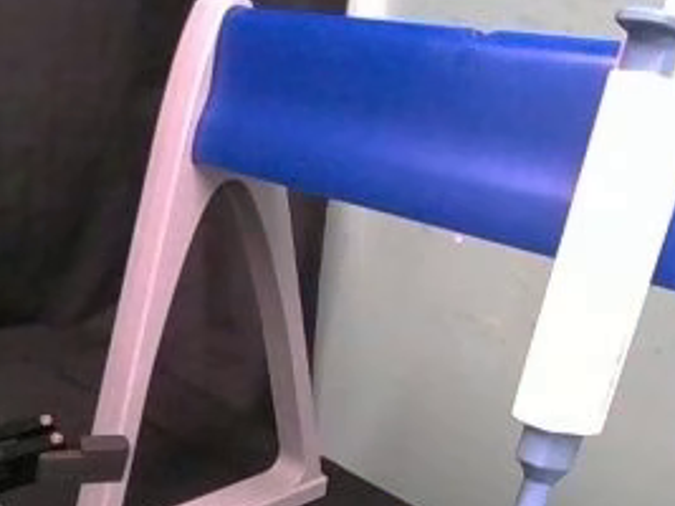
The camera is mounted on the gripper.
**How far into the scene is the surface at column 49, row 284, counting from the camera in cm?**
80 centimetres.

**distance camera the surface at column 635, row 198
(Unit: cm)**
29 centimetres.

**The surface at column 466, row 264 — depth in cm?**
91 centimetres.

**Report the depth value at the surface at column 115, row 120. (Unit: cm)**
80 centimetres.

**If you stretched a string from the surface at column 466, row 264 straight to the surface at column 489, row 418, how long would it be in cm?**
14 centimetres.

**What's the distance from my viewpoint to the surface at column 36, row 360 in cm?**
73 centimetres.

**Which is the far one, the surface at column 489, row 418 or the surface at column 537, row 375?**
The surface at column 489, row 418.

